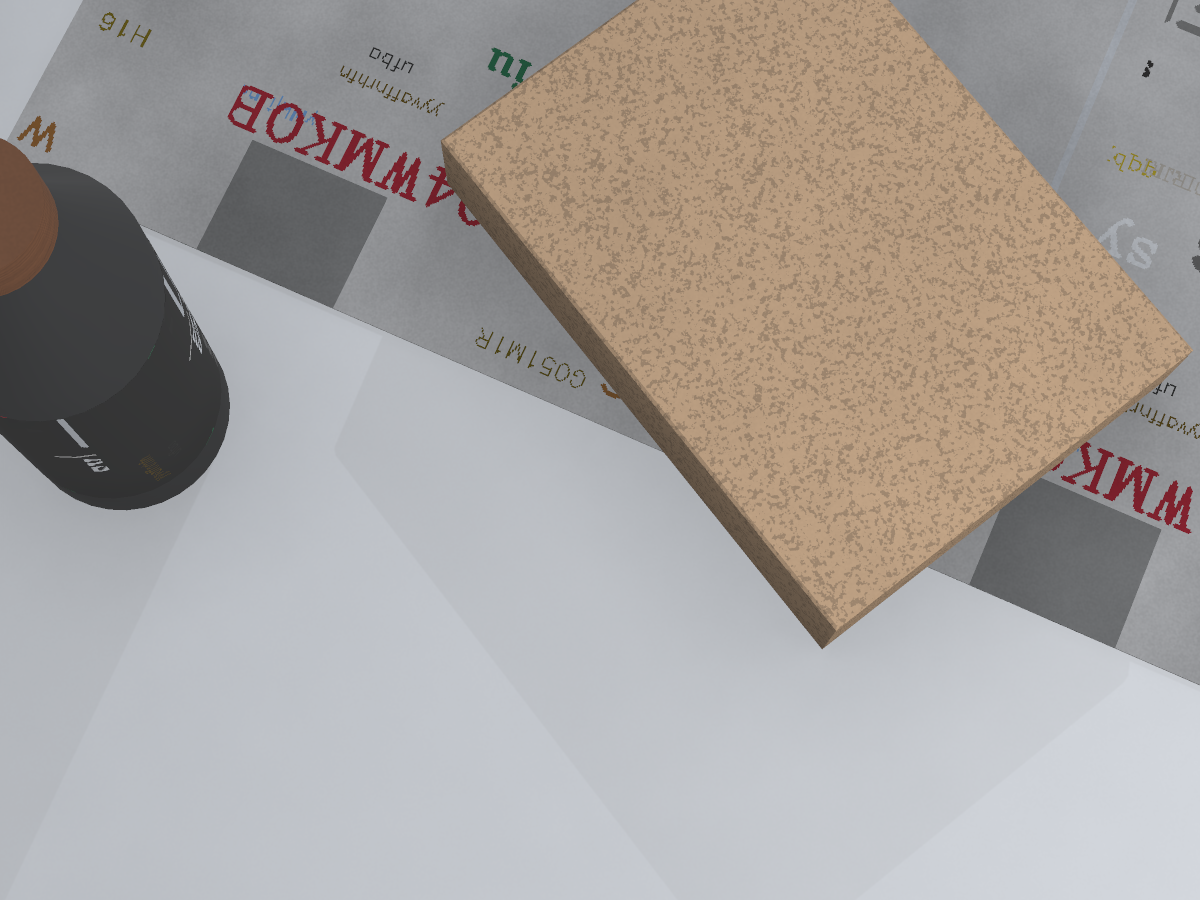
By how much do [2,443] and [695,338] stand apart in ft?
0.603

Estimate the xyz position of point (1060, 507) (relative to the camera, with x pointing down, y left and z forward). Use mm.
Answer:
(15, -120, 573)

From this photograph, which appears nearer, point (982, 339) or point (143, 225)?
point (982, 339)

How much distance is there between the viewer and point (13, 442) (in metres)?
0.514

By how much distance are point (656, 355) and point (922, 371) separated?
6.6 cm

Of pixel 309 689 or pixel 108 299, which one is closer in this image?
pixel 108 299

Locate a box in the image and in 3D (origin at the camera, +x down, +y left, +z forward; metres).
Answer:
(811, 279), at (-0.043, -0.053, 0.553)

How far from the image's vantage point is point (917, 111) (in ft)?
1.849

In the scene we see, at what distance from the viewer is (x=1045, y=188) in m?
0.559

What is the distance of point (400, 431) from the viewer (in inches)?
22.71

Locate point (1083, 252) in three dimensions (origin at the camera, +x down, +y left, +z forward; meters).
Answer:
(-0.050, -0.122, 0.555)

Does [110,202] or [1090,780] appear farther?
[1090,780]

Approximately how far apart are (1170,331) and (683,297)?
12.2cm

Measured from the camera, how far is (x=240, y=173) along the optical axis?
1.943ft

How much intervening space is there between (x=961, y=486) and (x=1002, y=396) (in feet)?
0.083

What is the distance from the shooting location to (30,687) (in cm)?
56.0

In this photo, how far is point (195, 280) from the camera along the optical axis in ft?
1.922

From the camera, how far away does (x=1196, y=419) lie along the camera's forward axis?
579mm
